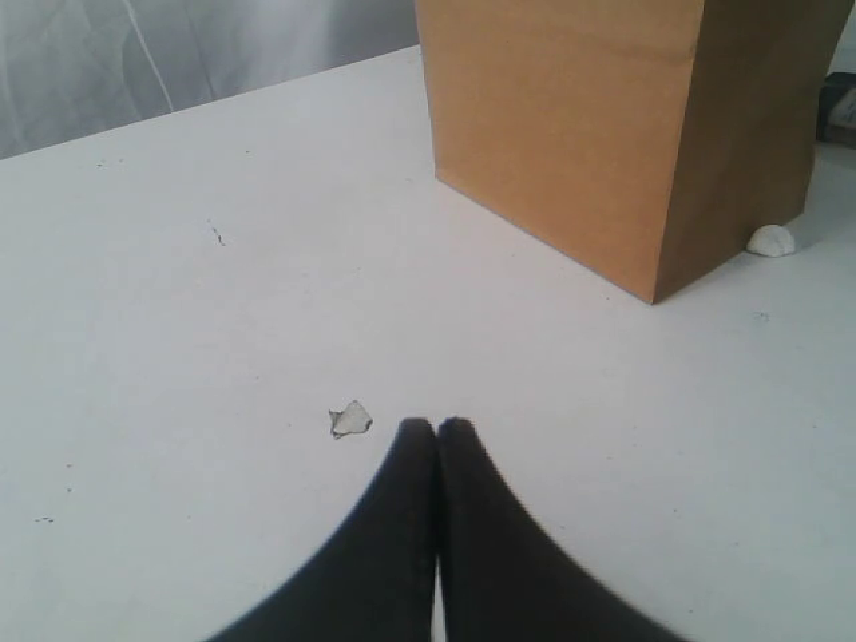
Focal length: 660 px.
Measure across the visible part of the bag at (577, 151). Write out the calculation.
True size ≈ 23.4 cm
Endpoints: (435, 151), (812, 151)
Size in pixels = 812 - 435 = 377 px
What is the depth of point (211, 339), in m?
0.387
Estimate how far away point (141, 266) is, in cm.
45.8
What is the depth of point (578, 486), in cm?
27.8
